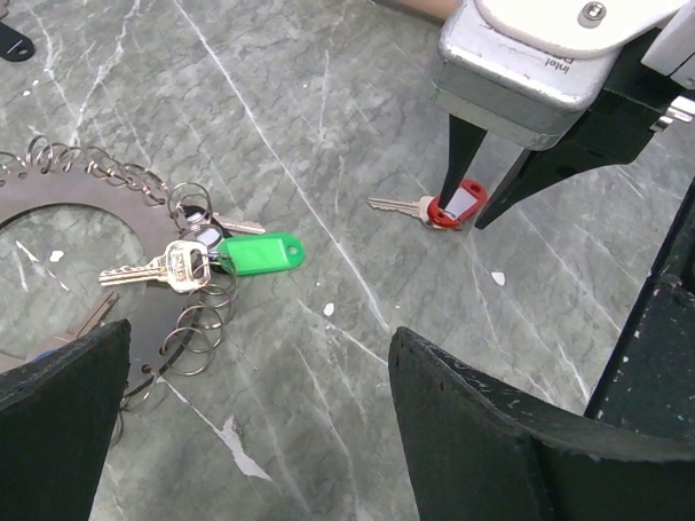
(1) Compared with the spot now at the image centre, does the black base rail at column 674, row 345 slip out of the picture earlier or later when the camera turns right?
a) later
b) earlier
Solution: a)
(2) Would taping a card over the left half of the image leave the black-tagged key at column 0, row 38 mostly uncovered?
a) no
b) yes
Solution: a)
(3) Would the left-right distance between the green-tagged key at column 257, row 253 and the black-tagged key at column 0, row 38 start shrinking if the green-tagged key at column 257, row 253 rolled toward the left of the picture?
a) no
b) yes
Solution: b)
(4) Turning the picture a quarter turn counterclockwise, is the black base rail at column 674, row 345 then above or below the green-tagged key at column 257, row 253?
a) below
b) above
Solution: b)
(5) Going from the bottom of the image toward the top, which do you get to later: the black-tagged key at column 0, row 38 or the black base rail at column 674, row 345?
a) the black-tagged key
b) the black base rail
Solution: a)
